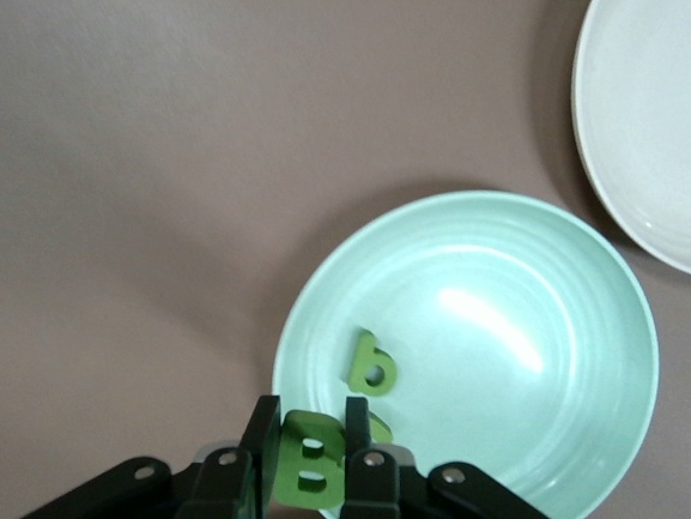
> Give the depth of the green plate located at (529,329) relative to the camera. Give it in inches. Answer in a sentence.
The camera sees the green plate located at (529,329) at a depth of 10.0 inches.
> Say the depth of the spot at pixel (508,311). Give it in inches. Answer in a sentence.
The estimated depth of the spot at pixel (508,311) from the camera is 9.9 inches.
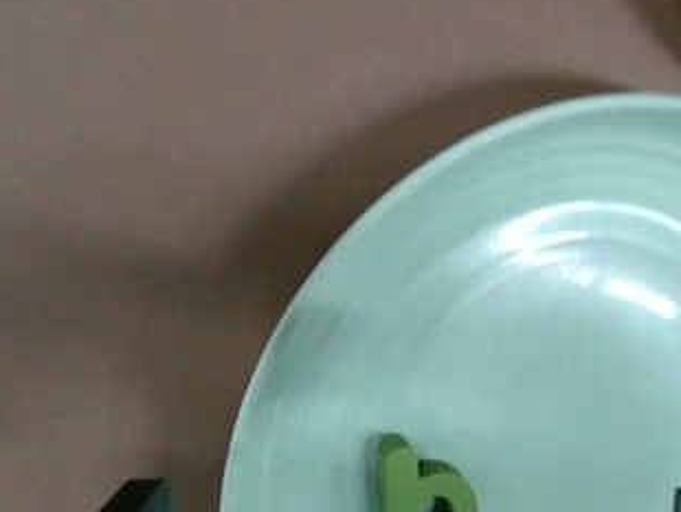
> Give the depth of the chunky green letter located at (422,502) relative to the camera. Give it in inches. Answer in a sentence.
The camera sees the chunky green letter located at (422,502) at a depth of 8.4 inches.
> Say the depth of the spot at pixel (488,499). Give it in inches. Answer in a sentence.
The estimated depth of the spot at pixel (488,499) from the camera is 9.1 inches.
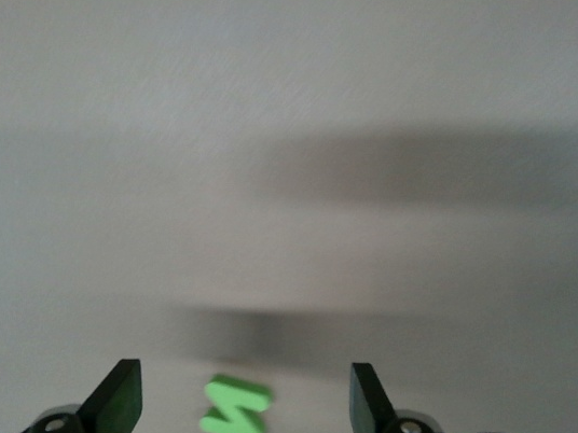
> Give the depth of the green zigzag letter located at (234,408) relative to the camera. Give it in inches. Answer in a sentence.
The camera sees the green zigzag letter located at (234,408) at a depth of 8.1 inches.
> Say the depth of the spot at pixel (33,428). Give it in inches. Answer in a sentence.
The estimated depth of the spot at pixel (33,428) from the camera is 4.1 inches.
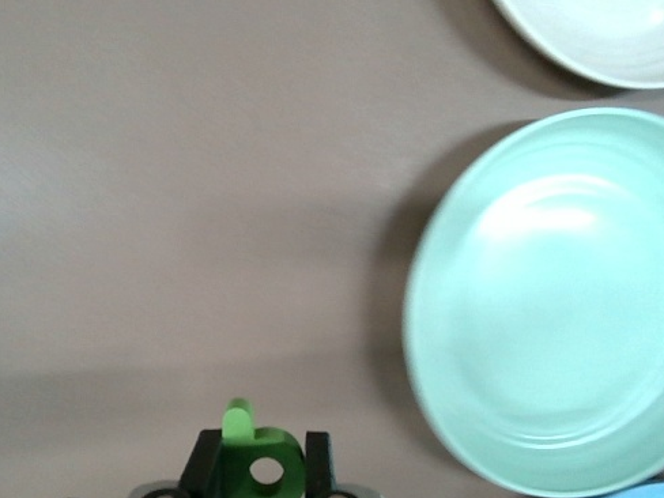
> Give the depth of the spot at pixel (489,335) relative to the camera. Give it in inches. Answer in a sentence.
The camera sees the spot at pixel (489,335) at a depth of 11.1 inches.
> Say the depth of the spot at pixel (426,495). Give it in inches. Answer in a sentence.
The estimated depth of the spot at pixel (426,495) from the camera is 11.3 inches.
